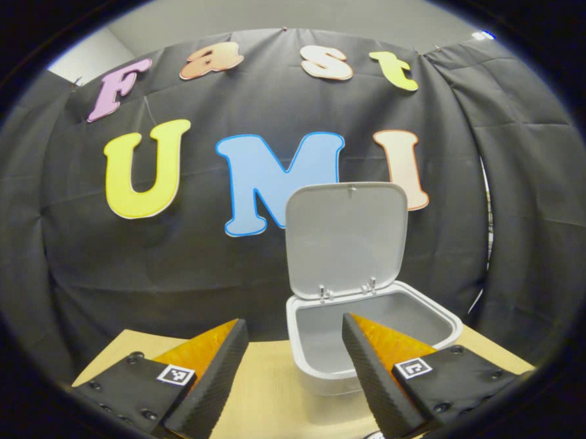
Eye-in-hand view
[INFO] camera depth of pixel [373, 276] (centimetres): 33.0
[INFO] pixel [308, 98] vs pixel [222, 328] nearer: pixel [222, 328]
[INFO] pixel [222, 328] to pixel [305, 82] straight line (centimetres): 76.8
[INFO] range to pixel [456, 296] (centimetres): 58.7
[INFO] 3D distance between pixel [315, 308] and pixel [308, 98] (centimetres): 65.9
